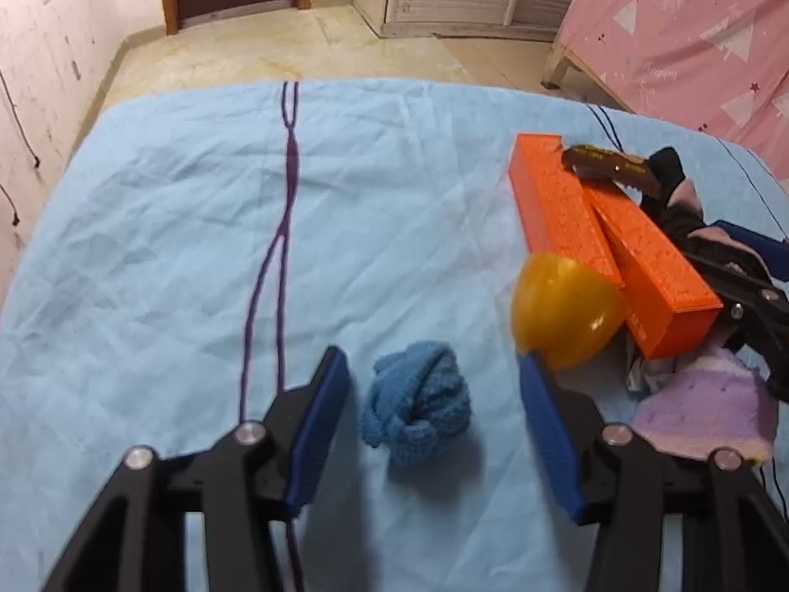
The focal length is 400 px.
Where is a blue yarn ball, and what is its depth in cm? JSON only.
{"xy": [417, 409], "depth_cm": 9.8}
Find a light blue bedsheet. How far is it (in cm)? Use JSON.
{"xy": [118, 345], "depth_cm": 10.9}
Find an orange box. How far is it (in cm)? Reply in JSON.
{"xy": [556, 214], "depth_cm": 14.7}
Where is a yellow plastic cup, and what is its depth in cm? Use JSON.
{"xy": [567, 310], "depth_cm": 11.6}
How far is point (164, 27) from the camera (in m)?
1.627
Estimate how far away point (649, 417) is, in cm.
10.8
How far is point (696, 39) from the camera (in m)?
1.027
